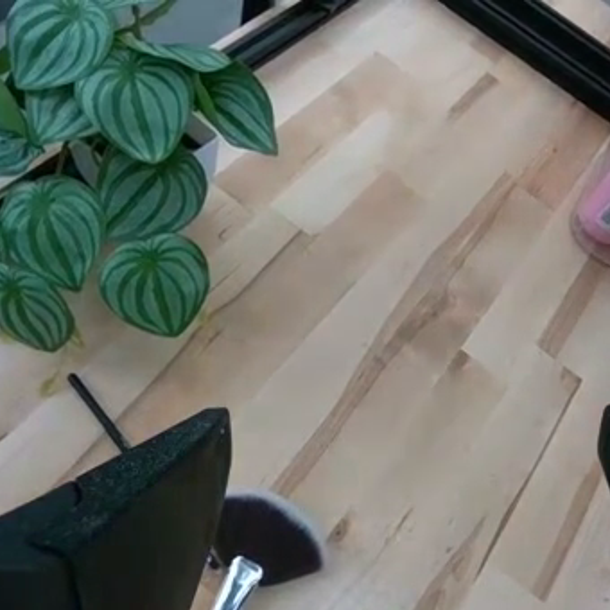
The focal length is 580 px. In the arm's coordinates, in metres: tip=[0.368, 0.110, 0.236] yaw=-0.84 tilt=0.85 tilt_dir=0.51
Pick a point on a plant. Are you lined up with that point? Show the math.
Plant: at (97, 90)
Going straight down, the gripper lands at: (275, 559)
Gap right in the picture: about -0.115 m
Gap up in the picture: about 0.200 m
Picture right, in the arm's axes = (cos(yaw), sin(yaw)) = (cos(-0.84), sin(-0.84)) = (0.667, -0.745)
Picture up, in the arm's axes = (-sin(yaw), cos(yaw)) = (0.745, 0.667)
Move = gap right * picture right + gap up * picture up = -0.115 * (0.667, -0.745) + 0.200 * (0.745, 0.667) = (0.072, 0.219) m
New position = tip + move = (0.368, 0.110) + (0.072, 0.219) = (0.440, 0.329) m
Distance to move = sqrt(0.072^2 + 0.219^2) = 0.231 m
Lined up (within 0.02 m)? 0.231 >= 0.02, so no
